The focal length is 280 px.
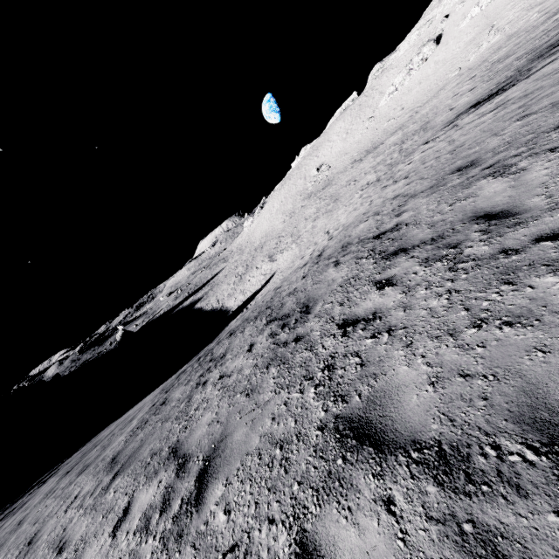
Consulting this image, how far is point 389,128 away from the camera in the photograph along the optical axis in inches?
1838

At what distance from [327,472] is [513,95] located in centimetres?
1578

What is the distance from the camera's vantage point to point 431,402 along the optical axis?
247 centimetres

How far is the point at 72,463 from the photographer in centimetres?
1384

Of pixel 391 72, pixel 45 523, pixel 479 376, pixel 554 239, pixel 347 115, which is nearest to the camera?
pixel 479 376

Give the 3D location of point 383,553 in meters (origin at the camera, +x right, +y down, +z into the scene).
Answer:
(0.68, 1.78, 1.82)

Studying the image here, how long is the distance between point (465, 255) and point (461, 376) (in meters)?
2.24

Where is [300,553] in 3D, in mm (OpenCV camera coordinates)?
(166, 2122, 2166)

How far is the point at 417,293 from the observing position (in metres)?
4.08

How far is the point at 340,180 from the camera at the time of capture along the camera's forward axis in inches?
1836

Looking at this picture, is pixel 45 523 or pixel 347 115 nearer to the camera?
pixel 45 523

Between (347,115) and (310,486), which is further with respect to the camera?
(347,115)

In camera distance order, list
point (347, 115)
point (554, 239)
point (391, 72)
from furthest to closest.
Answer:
1. point (347, 115)
2. point (391, 72)
3. point (554, 239)

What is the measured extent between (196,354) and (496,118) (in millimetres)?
27703

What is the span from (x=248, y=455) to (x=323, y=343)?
2.04 meters

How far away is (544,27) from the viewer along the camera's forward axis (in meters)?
22.6

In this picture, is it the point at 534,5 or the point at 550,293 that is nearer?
the point at 550,293

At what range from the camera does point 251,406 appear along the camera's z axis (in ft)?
15.4

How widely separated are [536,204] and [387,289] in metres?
2.31

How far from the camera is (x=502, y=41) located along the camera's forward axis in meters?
30.7

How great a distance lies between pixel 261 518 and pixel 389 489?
4.41 ft

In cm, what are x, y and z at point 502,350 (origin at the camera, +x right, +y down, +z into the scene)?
(194, 62, 243)

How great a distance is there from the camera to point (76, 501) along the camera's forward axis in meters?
6.84
